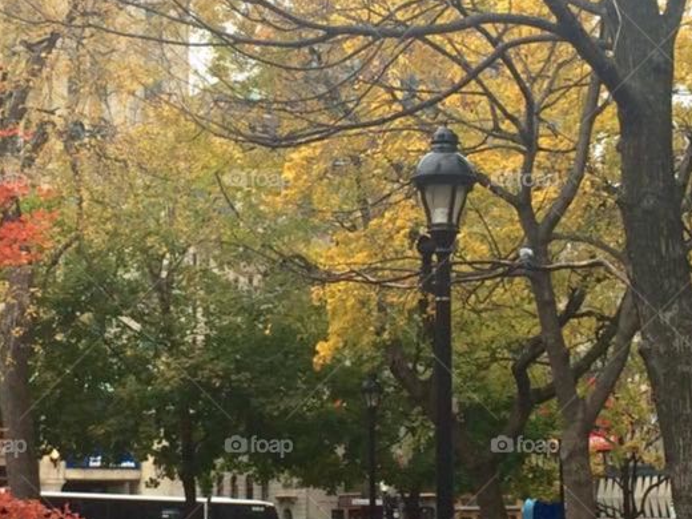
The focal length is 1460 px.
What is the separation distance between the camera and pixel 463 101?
21037mm

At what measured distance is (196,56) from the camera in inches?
789

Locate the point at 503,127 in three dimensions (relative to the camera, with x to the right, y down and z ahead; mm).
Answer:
(2411, -2033, 22724)

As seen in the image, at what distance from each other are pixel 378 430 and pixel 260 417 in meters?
3.32

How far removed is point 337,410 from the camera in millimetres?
33112

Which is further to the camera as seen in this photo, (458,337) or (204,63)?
(458,337)

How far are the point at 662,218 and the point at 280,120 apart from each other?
4.43 meters

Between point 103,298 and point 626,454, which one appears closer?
point 103,298

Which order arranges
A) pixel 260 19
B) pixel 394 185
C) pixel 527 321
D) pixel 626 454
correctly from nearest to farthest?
pixel 260 19
pixel 394 185
pixel 527 321
pixel 626 454

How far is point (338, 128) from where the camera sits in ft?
35.3

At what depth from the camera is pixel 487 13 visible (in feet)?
34.4

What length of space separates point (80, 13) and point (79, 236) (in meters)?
13.6

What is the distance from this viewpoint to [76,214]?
25554 mm

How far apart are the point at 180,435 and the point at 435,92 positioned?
73.1 ft

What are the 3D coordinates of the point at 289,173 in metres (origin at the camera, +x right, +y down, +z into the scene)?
(-0.84, -1.27, 21.70)

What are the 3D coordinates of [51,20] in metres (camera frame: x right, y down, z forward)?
(-2.19, -1.78, 10.78)

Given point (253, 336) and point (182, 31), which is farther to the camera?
point (253, 336)

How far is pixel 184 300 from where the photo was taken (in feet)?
111

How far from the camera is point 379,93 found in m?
17.0

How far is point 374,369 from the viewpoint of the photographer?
3155 centimetres

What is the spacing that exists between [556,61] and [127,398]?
14445 millimetres

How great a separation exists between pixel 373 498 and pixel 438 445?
14500mm

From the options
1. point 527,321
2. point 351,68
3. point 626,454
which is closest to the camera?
point 351,68
